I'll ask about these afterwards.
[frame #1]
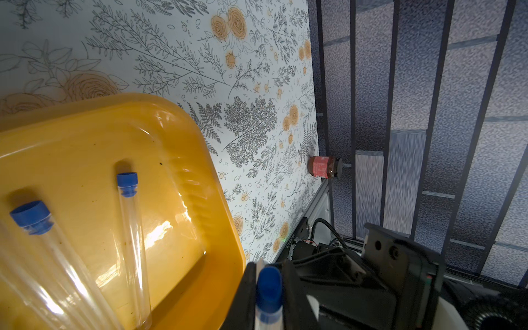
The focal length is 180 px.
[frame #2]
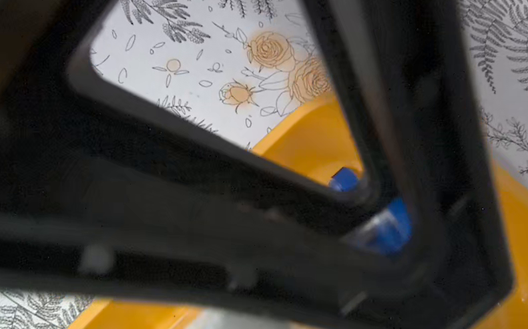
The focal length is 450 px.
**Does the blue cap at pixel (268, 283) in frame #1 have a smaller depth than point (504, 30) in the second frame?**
Yes.

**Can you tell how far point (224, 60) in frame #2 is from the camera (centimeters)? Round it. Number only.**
31

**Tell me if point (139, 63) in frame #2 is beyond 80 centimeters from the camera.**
No.

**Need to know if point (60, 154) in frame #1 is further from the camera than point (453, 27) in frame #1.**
No.

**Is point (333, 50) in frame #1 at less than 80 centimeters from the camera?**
Yes.

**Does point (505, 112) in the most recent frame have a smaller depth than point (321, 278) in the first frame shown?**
No.

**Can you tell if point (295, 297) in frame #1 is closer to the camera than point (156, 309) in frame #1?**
Yes.

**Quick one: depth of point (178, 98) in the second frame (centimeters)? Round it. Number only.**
30

